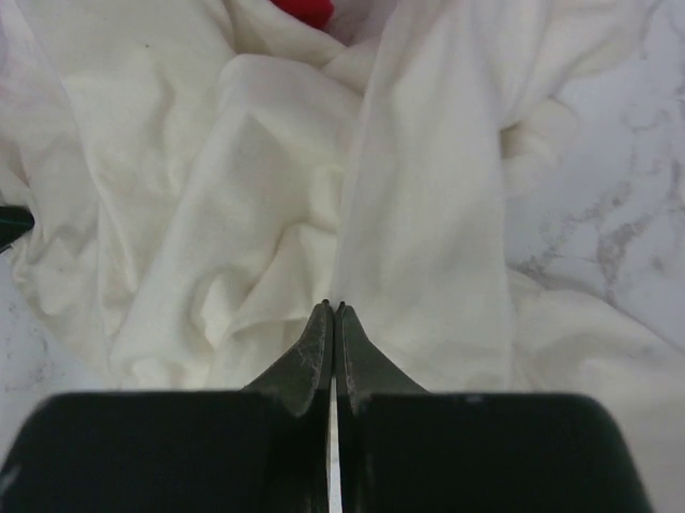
I need the actual distance from point column 381, row 281 to point column 97, row 373, not the on-screen one. In centimetres, please. Round it.
=> 21
I need the actual distance from point column 391, row 260 to point column 35, row 18, not the on-screen one. In centimetres, please. Round it.
=> 18
I need the actual distance from point column 506, row 99 to point column 493, row 340, not the on-screen one. In centimetres, please. Round it.
=> 10
For this image, determine the depth of point column 493, row 340. In centimetres, please. Round it.
=> 18
Can you tell me whether point column 391, row 260 or point column 97, row 373 is closer to the camera?
=> point column 391, row 260
Tell me the distance from the camera to point column 381, row 281. In centimetres, please. Round it.
=> 17
